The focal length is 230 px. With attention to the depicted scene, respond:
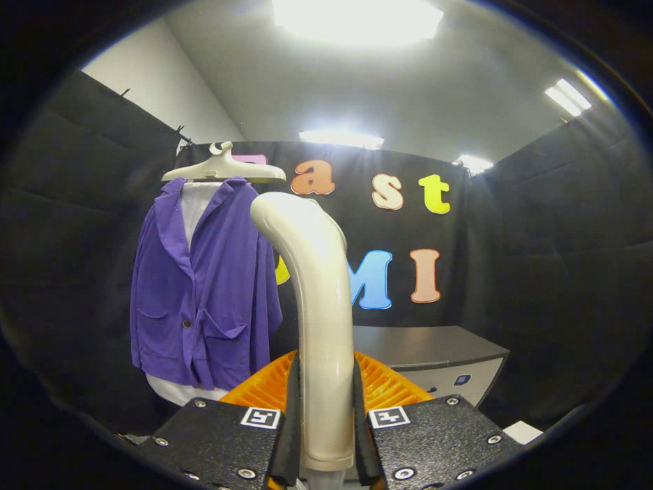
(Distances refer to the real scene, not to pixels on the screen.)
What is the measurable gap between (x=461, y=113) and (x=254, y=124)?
9.612ft

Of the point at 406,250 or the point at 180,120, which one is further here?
the point at 180,120

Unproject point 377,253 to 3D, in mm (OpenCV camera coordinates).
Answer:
(240, 44, 1057)

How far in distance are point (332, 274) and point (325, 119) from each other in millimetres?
3321

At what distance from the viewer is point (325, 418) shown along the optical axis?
82 mm

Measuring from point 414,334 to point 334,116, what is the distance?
3123mm

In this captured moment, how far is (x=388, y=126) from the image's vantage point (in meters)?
2.667

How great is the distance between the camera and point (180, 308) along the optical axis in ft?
1.288

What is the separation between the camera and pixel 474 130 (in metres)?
2.219

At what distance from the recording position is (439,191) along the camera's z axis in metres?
1.149

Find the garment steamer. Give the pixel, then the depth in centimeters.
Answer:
[318, 300], 12.2 centimeters

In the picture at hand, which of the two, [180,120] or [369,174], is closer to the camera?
[369,174]

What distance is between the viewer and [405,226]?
1.099 meters

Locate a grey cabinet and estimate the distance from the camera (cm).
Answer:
(430, 356), 40.2 cm

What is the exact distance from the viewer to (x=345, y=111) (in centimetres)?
252.6

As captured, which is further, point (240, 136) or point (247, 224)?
point (240, 136)

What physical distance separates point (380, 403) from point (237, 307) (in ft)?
1.374

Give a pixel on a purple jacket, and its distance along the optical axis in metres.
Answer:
(203, 293), 0.407 metres

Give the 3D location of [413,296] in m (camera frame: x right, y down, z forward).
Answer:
(0.417, 0.279, 1.010)

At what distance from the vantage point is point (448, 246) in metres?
1.078

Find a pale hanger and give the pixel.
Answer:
[223,168]
